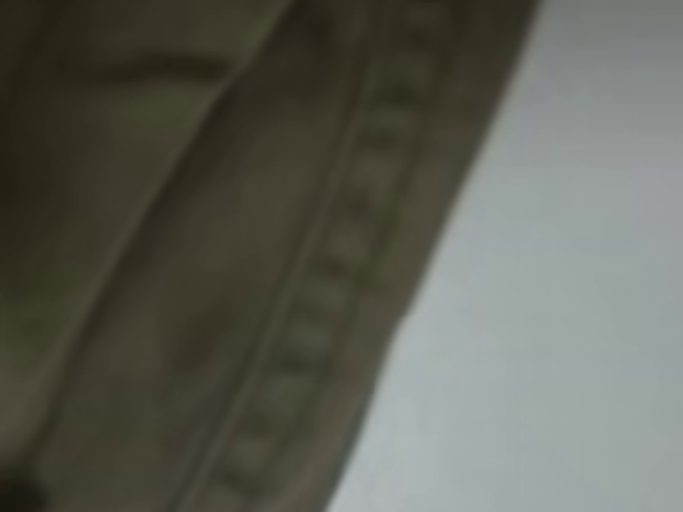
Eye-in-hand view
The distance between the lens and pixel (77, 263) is 0.16 metres.
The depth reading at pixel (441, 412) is 0.19 metres.
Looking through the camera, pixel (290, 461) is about 0.18 metres away.
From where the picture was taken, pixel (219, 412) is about 0.17 metres away.
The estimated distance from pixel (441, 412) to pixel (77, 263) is 0.05 metres.
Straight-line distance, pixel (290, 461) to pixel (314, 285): 0.02 metres.
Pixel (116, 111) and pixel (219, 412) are 0.04 metres apart.
